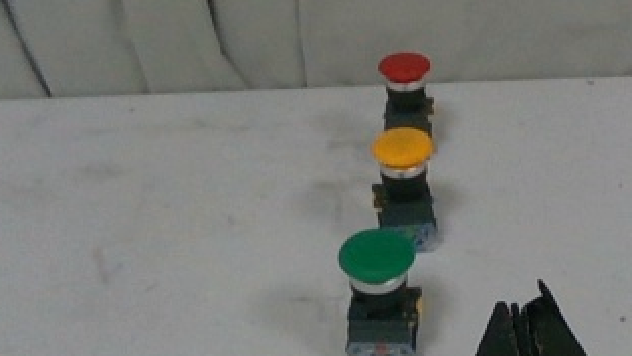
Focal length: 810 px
The green button near [374, 257] stays where it is. Does the yellow button near [402, 148] need to move up or down in the image to get there? -> down
In terms of width, is the green button near [374, 257] larger than 0.59 in? Reply YES or NO. -> YES
